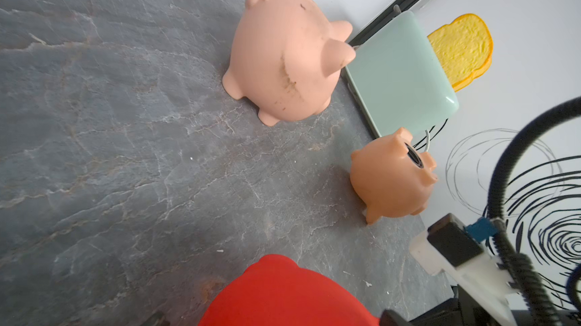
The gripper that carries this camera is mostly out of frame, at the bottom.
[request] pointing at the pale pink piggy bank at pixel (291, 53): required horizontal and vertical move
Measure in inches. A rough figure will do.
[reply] right: 1 inch / up: 4 inches
